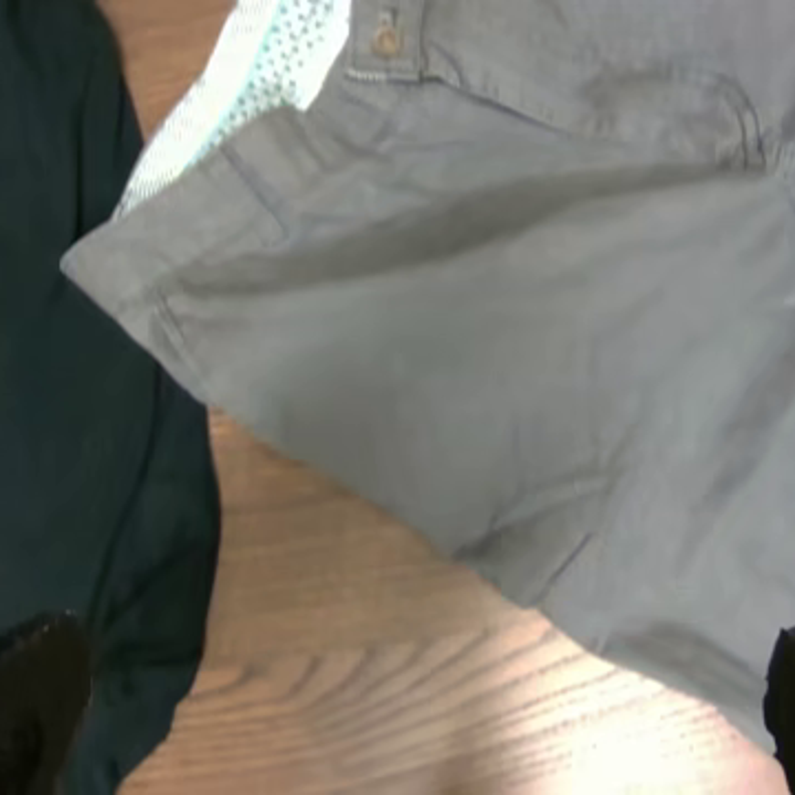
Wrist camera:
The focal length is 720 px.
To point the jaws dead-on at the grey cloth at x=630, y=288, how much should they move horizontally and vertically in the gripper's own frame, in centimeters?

Right by 9.9cm; down by 3.7cm

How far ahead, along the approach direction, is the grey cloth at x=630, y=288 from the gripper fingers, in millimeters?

281mm

